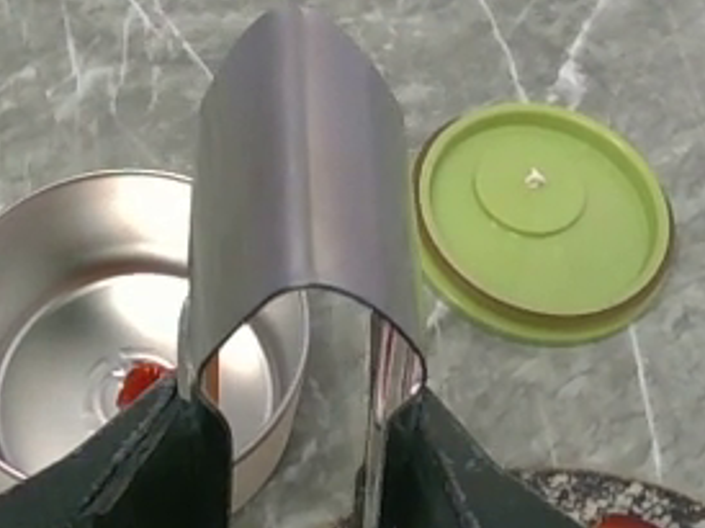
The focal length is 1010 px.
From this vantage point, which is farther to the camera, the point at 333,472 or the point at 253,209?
the point at 333,472

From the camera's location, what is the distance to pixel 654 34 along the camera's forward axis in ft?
1.627

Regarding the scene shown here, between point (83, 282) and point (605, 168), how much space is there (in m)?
0.223

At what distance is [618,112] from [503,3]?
80mm

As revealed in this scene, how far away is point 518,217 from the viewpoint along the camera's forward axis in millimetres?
414

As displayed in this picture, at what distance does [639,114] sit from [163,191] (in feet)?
0.779

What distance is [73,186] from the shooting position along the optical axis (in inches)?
13.19

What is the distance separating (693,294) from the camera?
1.376 feet

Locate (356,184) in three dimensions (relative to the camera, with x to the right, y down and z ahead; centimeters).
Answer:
(0.1, -1.1, 14.2)

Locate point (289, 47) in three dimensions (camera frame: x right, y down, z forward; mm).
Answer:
(-9, -31, 145)

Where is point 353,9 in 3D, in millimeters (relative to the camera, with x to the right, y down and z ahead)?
(1, -121, 480)

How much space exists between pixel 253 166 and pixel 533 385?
26.9cm

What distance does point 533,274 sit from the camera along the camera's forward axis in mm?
405

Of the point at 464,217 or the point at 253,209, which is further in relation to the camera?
the point at 464,217

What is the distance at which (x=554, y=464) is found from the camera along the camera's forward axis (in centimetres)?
37.3

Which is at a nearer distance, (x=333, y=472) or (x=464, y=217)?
(x=333, y=472)

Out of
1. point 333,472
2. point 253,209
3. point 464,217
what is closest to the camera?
point 253,209

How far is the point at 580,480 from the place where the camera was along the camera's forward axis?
13.64 inches

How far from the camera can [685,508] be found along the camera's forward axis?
0.346 m

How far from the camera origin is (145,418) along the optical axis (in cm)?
12.3

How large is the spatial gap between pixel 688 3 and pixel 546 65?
0.093 m

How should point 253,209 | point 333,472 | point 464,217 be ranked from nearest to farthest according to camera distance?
point 253,209
point 333,472
point 464,217

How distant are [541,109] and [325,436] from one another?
17.5 cm
